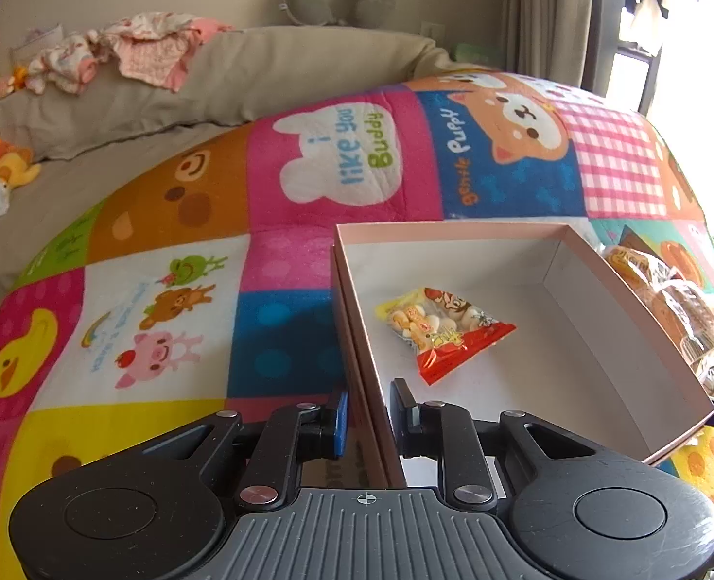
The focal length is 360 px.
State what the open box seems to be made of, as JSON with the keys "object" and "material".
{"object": "open box", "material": "cardboard"}

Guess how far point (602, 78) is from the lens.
64.4 cm

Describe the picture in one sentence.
A black gripper holds the edge of an open box with a small snack packet inside, on a colourful cartoon-patterned padded surface with a beige couch behind it.

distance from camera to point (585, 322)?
23.4 cm

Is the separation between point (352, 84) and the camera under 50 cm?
no

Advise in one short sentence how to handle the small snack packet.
Pinch it gently by a flat sealed edge so the contents aren't crushed.

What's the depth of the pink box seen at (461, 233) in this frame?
24.5 cm

